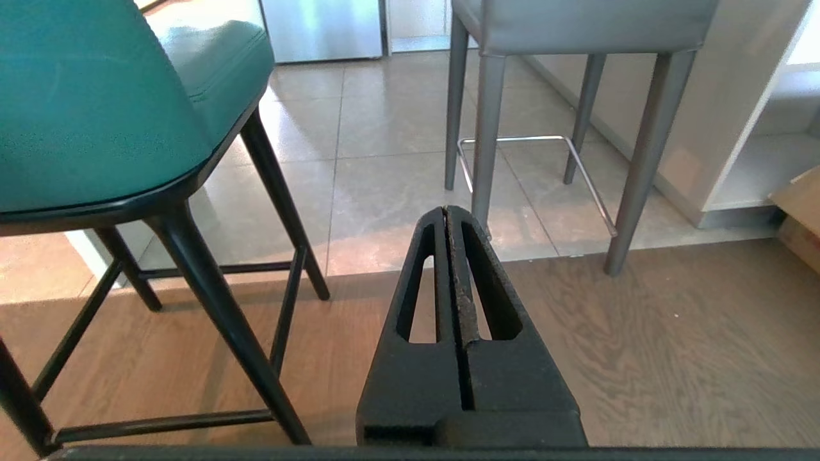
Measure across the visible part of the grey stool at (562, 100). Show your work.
Physical size: about 54.5 cm
Edge pixels: (449, 60), (666, 138)
Size in pixels = sqrt((666 - 449)^2 + (138 - 60)^2) = 231 px
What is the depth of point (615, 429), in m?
0.72
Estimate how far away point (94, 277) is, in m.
1.04
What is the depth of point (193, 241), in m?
0.44
